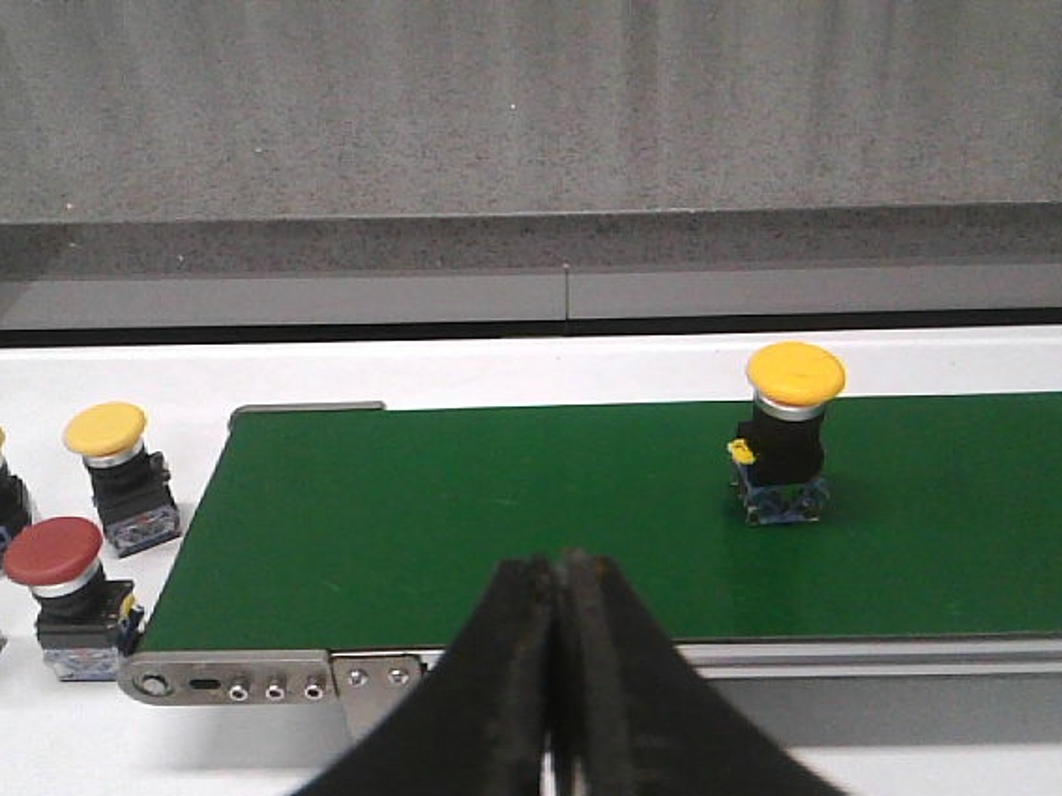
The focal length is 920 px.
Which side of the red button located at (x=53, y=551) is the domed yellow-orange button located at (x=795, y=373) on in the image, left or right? right
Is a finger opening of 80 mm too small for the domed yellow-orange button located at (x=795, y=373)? Nope
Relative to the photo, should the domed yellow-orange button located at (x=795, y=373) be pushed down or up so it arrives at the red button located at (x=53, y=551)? down
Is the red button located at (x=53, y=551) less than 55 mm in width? Yep
